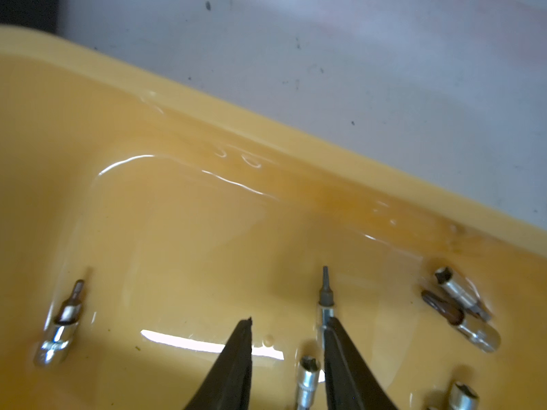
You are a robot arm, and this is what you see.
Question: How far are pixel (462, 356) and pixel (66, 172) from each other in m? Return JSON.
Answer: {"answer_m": 0.202}

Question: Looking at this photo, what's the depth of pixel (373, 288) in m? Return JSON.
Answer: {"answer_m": 0.111}

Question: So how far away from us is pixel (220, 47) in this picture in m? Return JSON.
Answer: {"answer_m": 0.113}

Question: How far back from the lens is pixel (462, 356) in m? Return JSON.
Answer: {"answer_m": 0.111}

